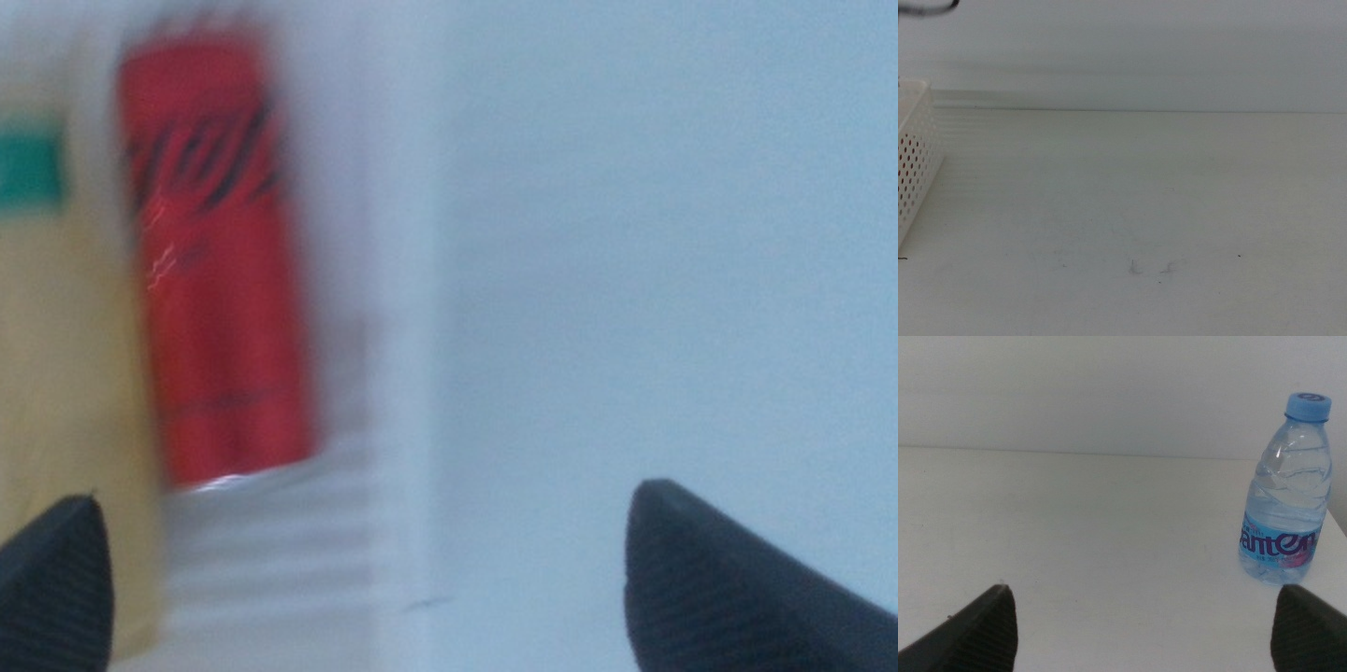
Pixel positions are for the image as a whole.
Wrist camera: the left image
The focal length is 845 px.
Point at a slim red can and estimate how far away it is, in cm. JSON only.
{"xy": [214, 261], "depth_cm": 26.3}
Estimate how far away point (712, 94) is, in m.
0.31
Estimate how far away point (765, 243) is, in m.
0.31
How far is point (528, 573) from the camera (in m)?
0.33
